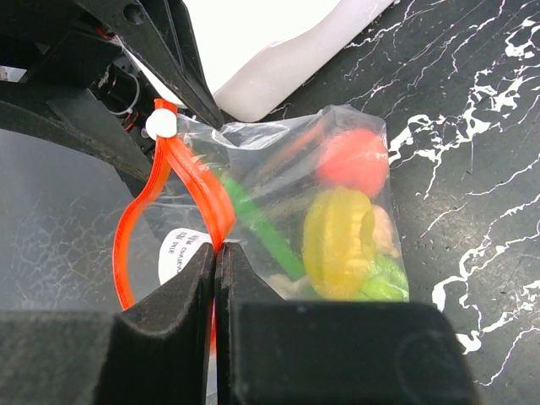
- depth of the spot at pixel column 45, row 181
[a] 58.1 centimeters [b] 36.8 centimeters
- a
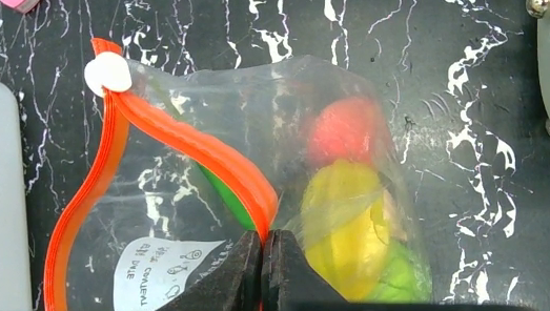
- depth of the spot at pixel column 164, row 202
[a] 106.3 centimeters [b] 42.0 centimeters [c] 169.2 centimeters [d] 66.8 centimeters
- b
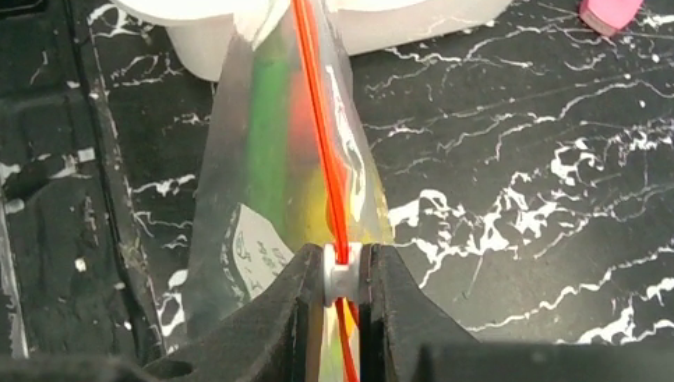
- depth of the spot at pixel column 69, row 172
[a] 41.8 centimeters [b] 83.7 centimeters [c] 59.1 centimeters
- a
